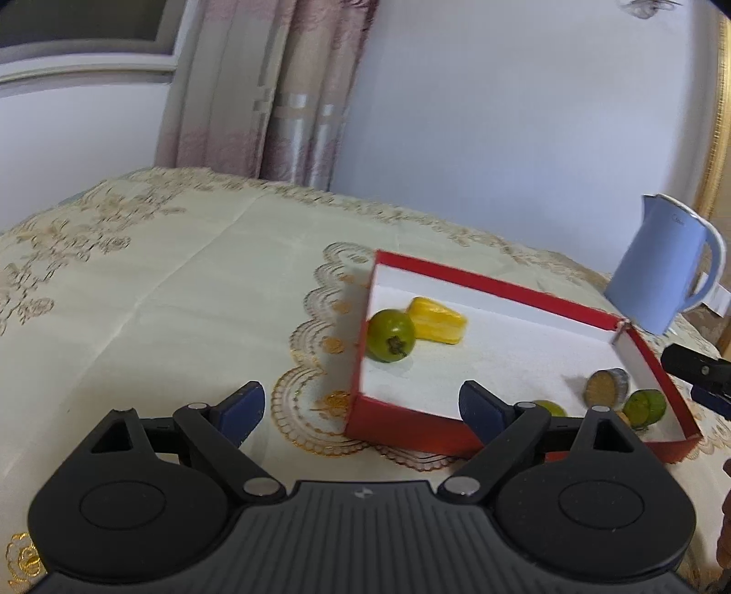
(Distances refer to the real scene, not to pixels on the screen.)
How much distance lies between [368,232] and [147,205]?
0.982ft

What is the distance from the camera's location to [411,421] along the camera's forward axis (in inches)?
6.17

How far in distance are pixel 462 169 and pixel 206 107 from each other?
82.8cm

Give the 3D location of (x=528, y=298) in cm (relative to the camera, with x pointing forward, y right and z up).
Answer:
(32.1, 16.9, 0.7)

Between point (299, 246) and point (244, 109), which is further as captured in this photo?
point (244, 109)

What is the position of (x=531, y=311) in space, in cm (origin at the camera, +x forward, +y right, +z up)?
(32.4, 17.3, -0.8)

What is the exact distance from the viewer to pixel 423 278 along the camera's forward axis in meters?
0.318

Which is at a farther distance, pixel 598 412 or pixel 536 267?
pixel 536 267

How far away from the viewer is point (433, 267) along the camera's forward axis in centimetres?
31.5

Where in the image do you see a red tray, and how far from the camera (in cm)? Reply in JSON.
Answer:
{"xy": [498, 286], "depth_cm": 31.9}

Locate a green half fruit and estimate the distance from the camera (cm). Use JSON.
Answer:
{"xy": [644, 407], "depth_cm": 20.6}

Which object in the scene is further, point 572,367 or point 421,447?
point 572,367

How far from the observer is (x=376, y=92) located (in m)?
1.081

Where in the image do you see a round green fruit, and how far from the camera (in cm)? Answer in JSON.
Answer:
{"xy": [391, 336], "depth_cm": 21.2}

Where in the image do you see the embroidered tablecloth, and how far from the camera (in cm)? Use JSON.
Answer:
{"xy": [159, 283], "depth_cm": 24.0}

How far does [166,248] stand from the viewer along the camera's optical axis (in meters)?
0.289

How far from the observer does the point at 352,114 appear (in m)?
1.149

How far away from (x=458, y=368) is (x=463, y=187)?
100.8 centimetres

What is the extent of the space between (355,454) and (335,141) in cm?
112.6

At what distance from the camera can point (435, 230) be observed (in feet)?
1.691

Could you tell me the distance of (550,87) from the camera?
0.832 meters
